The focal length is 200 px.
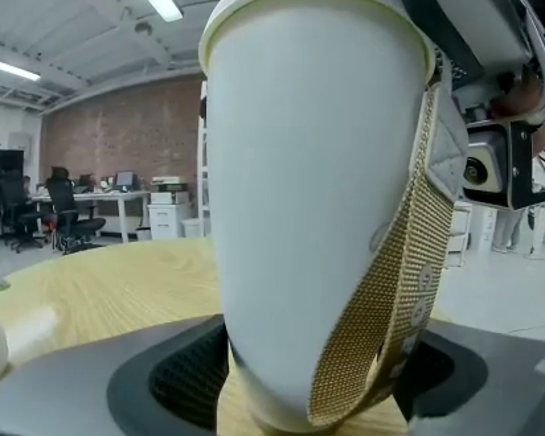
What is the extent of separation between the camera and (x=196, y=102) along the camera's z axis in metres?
2.752

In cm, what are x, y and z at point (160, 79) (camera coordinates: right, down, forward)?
(-188.8, -219.6, 273.1)

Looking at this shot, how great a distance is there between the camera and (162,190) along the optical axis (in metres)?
2.638

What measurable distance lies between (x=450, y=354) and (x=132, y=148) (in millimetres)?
3947

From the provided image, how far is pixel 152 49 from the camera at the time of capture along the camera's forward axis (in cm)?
220.7

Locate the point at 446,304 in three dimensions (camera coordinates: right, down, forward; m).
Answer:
(1.423, 0.755, 1.229)

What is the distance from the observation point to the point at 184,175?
2.963 metres

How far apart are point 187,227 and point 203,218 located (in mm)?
365

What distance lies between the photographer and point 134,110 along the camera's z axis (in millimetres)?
2845

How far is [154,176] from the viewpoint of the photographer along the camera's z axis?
3.008 m

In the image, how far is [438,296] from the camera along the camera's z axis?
1.347 metres

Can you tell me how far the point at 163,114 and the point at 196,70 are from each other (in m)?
0.838

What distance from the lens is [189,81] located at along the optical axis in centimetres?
270.3
